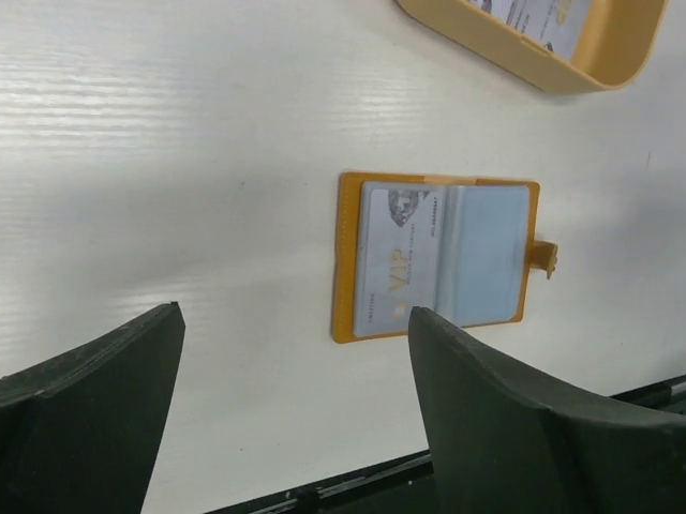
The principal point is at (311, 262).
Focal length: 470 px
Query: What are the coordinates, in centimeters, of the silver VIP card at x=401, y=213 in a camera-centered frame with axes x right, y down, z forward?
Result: [5.4, -3.0, 28.2]
